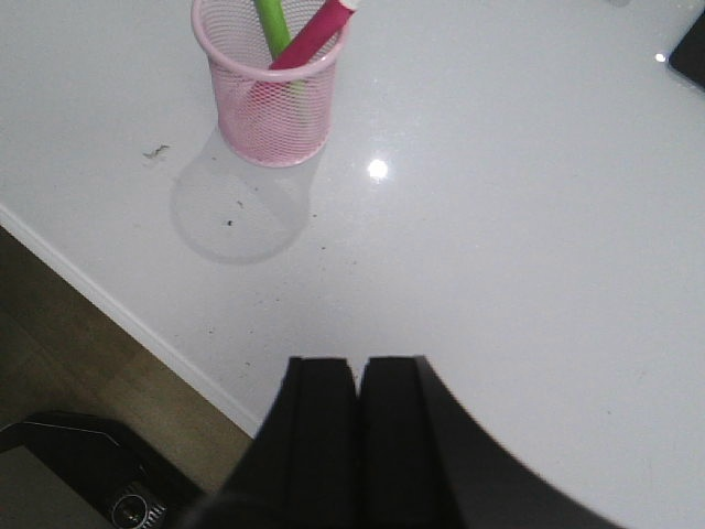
How much distance lies between the surface at (429, 96) and the surface at (510, 140), point to point in inches? Roughly is fine. Tell me briefly.
=> roughly 3 in
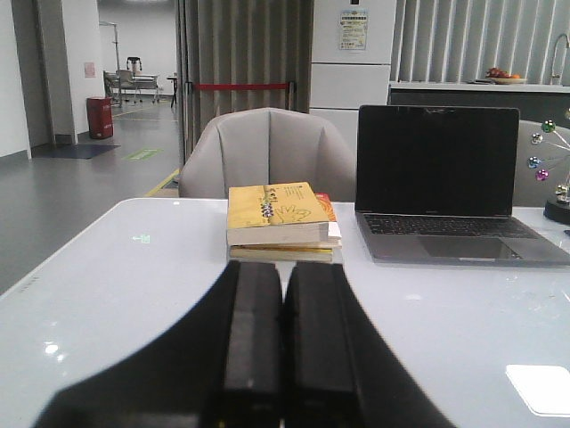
How much distance lies between the surface at (86, 291) and the surface at (279, 202), point to point in inches? Roughly is fine. Tell me briefly.
=> roughly 12 in
